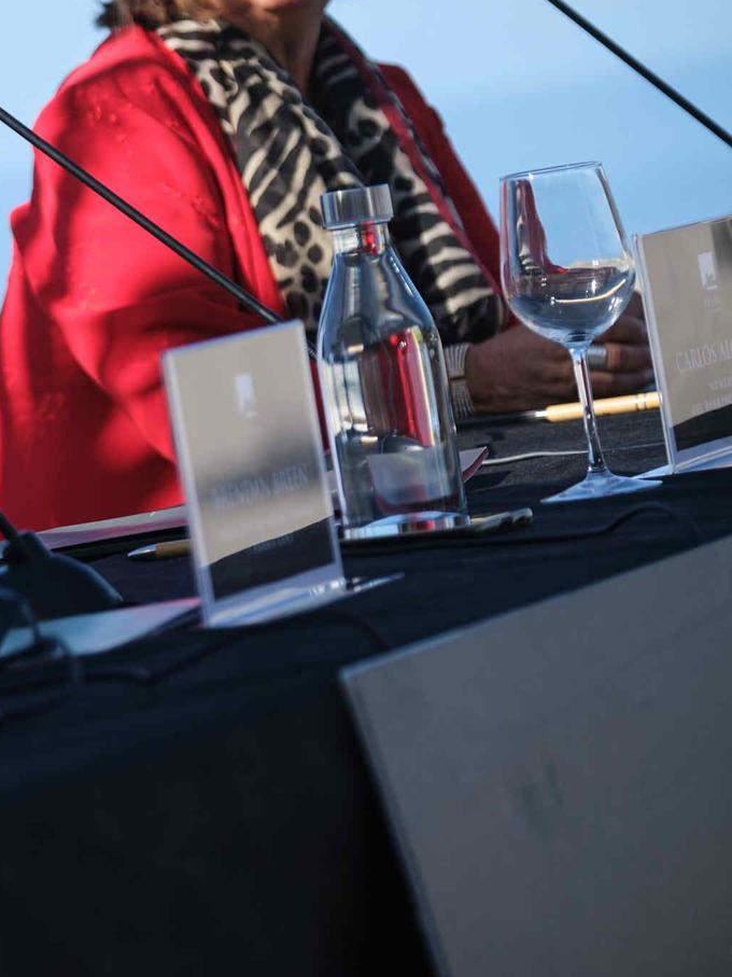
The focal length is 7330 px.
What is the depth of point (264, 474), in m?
3.754
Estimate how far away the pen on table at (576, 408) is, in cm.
462.1
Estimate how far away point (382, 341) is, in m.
4.035
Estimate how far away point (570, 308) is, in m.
4.151
